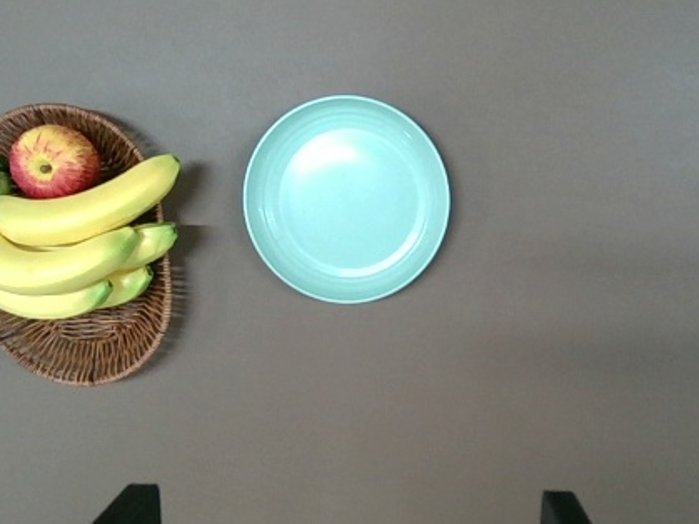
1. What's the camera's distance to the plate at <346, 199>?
Roughly 642 millimetres.
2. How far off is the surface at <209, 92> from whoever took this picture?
Roughly 645 millimetres.
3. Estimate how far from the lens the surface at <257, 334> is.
Roughly 678 millimetres.
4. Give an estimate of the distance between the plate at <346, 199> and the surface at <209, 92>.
Roughly 169 millimetres.
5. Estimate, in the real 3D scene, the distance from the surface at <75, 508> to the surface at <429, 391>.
Roughly 420 millimetres.
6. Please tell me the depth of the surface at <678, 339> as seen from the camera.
Roughly 632 millimetres.
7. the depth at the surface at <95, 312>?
Roughly 685 millimetres.
